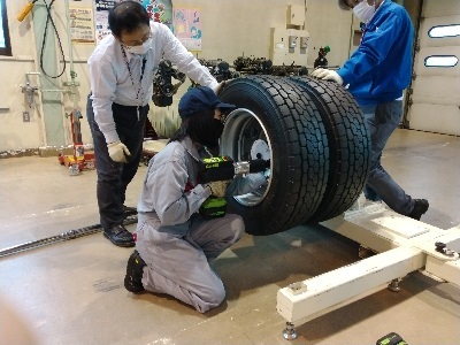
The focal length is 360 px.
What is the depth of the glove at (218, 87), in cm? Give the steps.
Edges: (212, 90), (225, 81)
True size ~ 10.5 cm
Size in the image = sqrt((225 - 212)**2 + (90 - 81)**2) = 16 px
Distance from the camera = focal length * true size / size in the image = 360 * 10.5 / 16 = 236.2 cm
